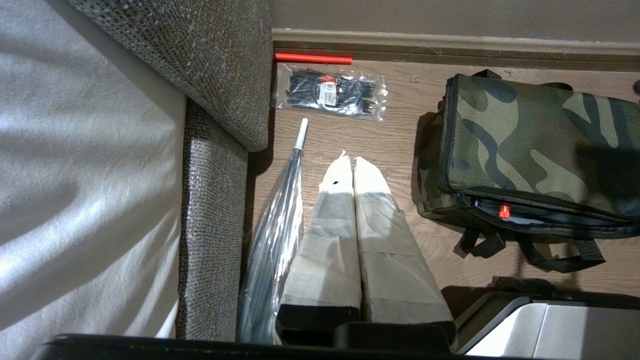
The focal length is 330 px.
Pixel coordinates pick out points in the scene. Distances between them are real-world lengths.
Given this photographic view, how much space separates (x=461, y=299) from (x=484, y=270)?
0.238 feet

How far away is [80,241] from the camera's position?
0.190 meters

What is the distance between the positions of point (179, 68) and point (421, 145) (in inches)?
20.57

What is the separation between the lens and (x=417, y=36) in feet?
2.106

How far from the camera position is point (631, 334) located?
1.213 feet

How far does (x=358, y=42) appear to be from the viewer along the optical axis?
66.3 centimetres

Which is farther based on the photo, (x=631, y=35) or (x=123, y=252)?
(x=631, y=35)

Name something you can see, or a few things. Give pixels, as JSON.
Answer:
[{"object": "folded clear umbrella", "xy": [272, 235]}]

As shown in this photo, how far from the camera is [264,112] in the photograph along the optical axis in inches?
20.47

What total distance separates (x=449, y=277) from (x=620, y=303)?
27.5 centimetres

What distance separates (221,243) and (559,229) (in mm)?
500

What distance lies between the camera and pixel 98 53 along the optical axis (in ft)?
0.654

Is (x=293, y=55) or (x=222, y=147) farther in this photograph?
(x=293, y=55)

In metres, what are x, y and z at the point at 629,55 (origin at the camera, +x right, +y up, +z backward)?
(0.629, 0.259, -0.645)

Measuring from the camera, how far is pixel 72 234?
18.3 centimetres

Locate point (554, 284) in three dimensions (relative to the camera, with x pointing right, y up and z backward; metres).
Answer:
(0.469, -0.197, -0.630)

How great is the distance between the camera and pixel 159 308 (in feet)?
0.903
